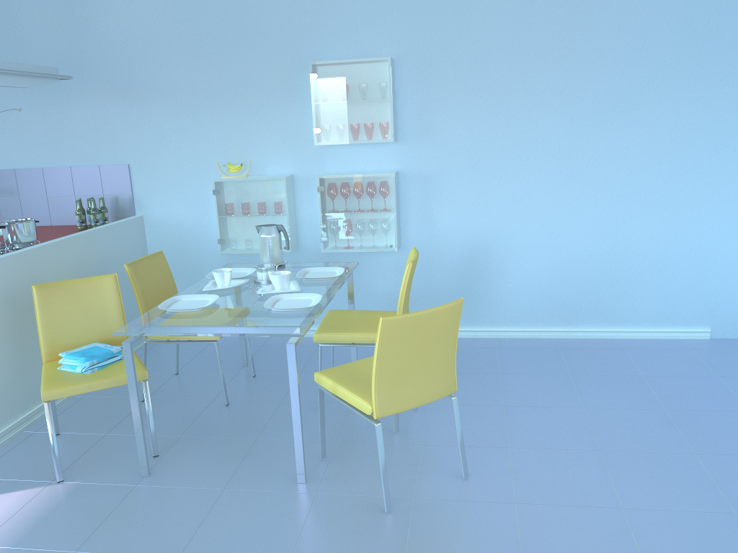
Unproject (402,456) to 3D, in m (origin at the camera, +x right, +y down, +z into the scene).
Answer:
(0.13, 0.72, 2.56)

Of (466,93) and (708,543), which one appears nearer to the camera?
(708,543)

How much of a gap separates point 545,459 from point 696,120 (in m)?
2.11

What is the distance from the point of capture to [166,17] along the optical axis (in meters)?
3.72

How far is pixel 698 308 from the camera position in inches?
144

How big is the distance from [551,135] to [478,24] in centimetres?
73

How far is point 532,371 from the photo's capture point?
3.33m

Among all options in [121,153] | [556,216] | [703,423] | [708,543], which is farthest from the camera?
[121,153]

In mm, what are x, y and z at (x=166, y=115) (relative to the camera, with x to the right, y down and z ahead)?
(-1221, -973, 3860)

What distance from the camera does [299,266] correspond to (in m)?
3.33

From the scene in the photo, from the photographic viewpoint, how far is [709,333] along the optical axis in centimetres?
367

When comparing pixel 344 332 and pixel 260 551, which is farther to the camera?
pixel 344 332

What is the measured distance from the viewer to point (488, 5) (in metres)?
3.44

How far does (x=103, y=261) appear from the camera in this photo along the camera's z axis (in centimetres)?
360

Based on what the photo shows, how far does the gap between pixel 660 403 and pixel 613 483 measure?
2.52 ft

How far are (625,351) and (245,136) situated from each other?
2515mm

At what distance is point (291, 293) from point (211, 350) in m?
1.30

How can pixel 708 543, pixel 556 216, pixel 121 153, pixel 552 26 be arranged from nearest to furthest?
pixel 708 543
pixel 552 26
pixel 556 216
pixel 121 153

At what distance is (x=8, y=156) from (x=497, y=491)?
3.64m

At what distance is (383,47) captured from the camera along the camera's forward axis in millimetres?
3580

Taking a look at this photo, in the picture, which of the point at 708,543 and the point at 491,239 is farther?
the point at 491,239

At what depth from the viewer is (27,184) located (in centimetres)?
409

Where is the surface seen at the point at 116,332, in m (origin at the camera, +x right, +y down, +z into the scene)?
(-0.94, 0.21, 2.37)
